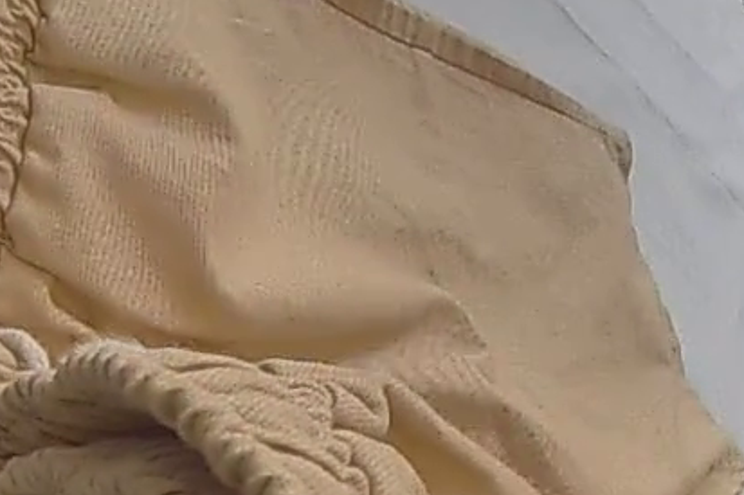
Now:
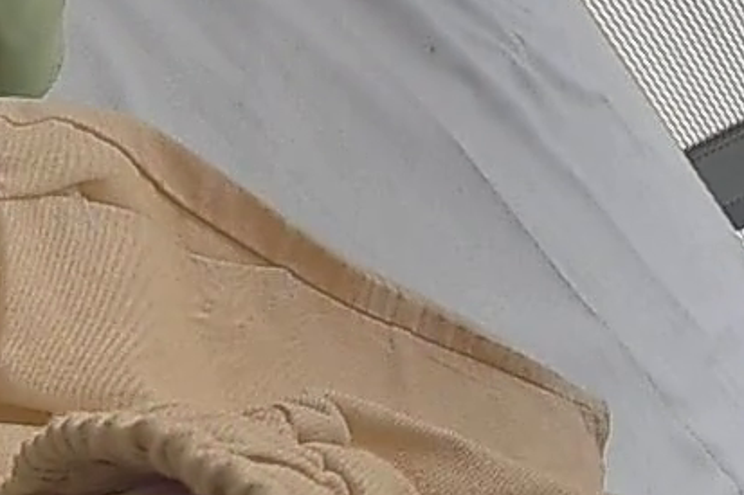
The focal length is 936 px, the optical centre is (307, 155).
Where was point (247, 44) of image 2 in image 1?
out of view
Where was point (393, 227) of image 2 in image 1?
out of view
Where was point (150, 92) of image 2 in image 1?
out of view
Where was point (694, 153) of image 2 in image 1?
out of view
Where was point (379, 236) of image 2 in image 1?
out of view
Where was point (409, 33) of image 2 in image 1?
out of view
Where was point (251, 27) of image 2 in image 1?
out of view
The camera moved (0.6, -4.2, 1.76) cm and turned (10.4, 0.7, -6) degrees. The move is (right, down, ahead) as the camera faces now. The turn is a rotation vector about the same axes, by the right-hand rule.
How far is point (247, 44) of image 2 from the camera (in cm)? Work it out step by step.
Same point in image 1: out of view, so can't triangulate
Depth by eye ≈ 42.4 cm
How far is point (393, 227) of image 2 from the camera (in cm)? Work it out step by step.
Same point in image 1: out of view, so can't triangulate
Depth by eye ≈ 45.8 cm
